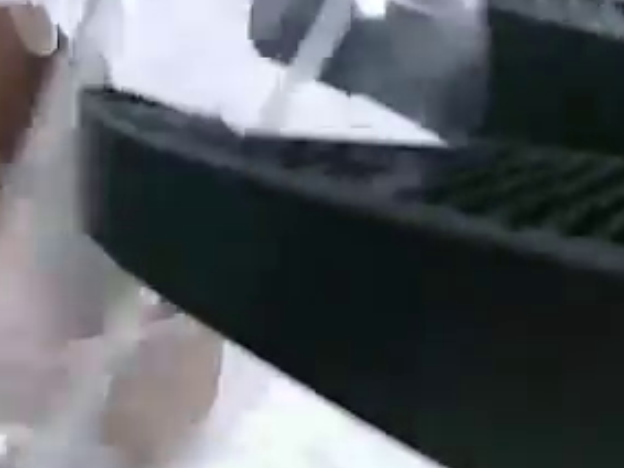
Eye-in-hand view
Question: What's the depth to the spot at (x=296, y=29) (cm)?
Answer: 10.7cm.

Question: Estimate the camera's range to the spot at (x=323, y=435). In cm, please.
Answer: 27.0cm.

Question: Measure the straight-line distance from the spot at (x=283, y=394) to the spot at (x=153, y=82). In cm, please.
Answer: 18.8cm.

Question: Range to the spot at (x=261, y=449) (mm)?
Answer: 264mm.

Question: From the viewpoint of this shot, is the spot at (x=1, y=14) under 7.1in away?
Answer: No.

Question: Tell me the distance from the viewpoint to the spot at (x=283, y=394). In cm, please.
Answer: 28.0cm.

